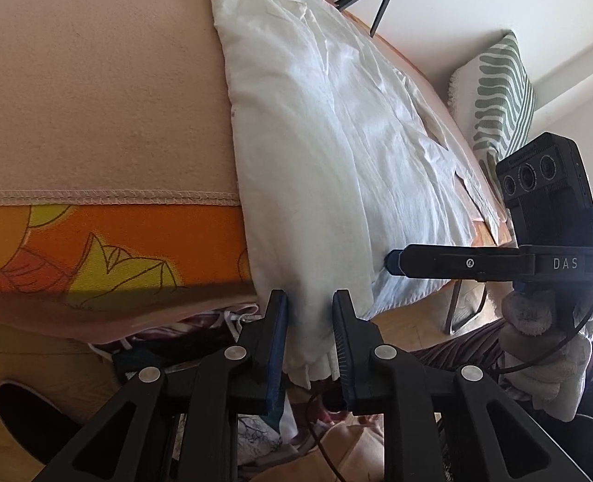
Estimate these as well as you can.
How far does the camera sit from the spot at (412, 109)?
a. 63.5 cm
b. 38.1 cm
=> b
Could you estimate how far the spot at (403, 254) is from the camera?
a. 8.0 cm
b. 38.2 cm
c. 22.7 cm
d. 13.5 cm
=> d
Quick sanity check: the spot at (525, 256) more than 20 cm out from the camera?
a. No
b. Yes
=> a
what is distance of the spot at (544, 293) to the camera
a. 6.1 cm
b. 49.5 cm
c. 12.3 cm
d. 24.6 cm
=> c
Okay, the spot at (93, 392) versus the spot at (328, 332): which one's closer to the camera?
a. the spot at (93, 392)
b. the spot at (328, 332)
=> b
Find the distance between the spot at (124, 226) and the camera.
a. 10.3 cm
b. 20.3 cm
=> a
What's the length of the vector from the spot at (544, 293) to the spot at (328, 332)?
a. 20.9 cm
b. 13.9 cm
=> b
